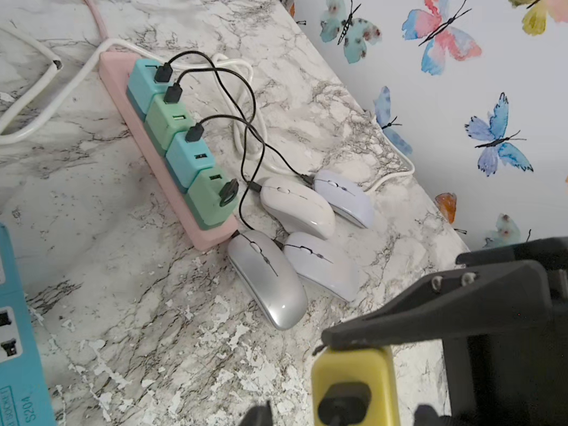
Width across the silver mouse located at column 262, row 265, please. I need it in centimetres.
=> 5.2 cm
What's the distance to the silver mouse located at column 262, row 265 from the camera position (centimetres)?
=> 38.6 cm
The black plug located at column 344, row 403 — depth (centimetres)?
=> 10.7 cm
So how long's the silver mouse located at column 262, row 265 (centimetres)?
=> 11.3 cm
